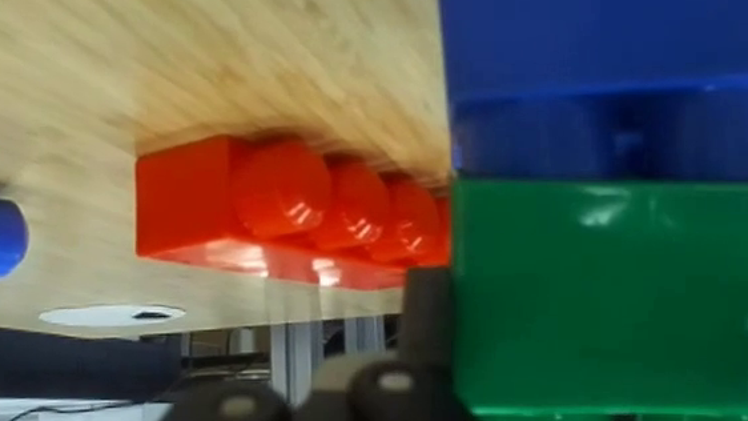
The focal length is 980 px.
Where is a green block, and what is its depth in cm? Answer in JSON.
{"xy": [647, 289], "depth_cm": 14.9}
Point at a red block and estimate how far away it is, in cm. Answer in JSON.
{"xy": [256, 209], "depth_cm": 28.5}
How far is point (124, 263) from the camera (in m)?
0.48
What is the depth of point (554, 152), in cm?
16.0
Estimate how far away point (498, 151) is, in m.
0.16
